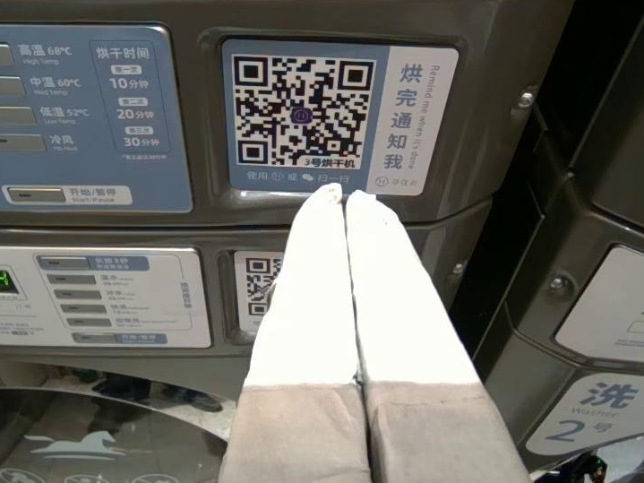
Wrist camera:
Estimate the real-world distance between the QR sticker @ (303,113) and pixel (565,456). Tell me briefly. Around 17.5 inches.
Which sits in front relative to the camera, pixel (37,75) or pixel (194,413)? Answer in a sentence. Pixel (37,75) is nearer the lens.
Estimate the true distance between pixel (322,65) and pixel (81,440). Tell me briefly. Just about 19.0 inches.
Could you tell me how far apart pixel (610,165) and pixel (194,413) really are? Tell me briefly. Around 14.5 inches, point to point.
Determine the distance from pixel (37,75) to pixel (124,346). Answer in a sentence. I get 8.3 inches.
